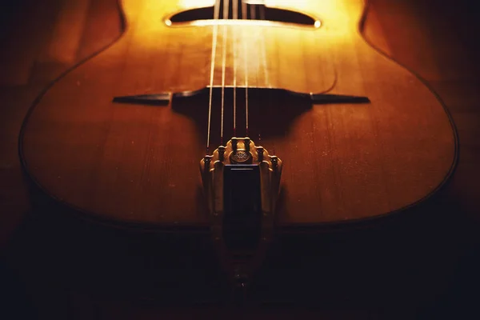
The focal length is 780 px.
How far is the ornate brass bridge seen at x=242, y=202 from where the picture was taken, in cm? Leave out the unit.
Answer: 60.1
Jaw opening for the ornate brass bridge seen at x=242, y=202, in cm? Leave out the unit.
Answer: 5.2
